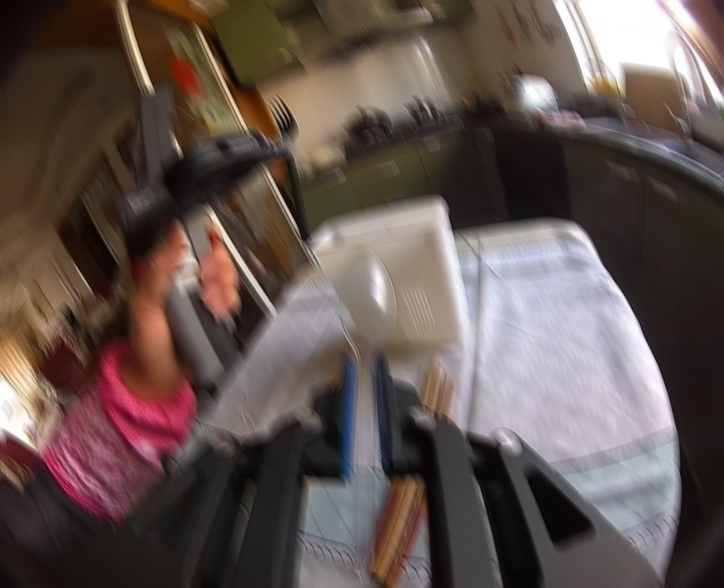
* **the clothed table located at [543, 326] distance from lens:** 27.7 cm
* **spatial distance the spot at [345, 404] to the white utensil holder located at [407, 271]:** 19.1 cm
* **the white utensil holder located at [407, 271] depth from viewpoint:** 26.3 cm
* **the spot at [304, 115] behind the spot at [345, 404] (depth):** 173.7 cm
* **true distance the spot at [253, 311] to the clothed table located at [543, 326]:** 222.4 cm
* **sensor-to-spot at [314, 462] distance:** 6.5 cm
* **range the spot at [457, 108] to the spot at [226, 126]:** 166.3 cm
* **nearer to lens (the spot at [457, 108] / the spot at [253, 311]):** the spot at [457, 108]
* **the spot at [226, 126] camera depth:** 115.0 cm
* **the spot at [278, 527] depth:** 4.1 cm
